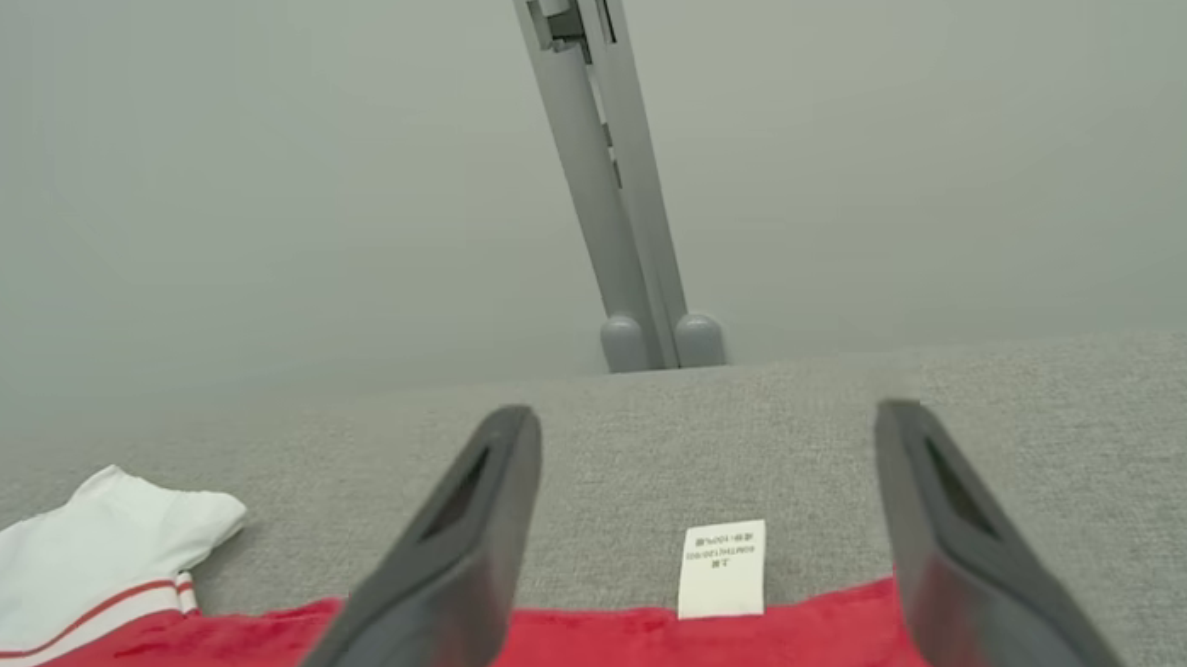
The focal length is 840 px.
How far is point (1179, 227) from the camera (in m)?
0.62
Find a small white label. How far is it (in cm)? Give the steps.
Pixel: (723, 550)
Edges: (721, 524), (721, 615)
Size in the image = 615 - 524 = 91 px
Real size ≈ 3.1 cm
Depth = focal length · real size / size in the image = 840 · 3.1 / 91 = 28.6 cm
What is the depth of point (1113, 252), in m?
0.64
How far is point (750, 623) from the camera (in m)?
0.25
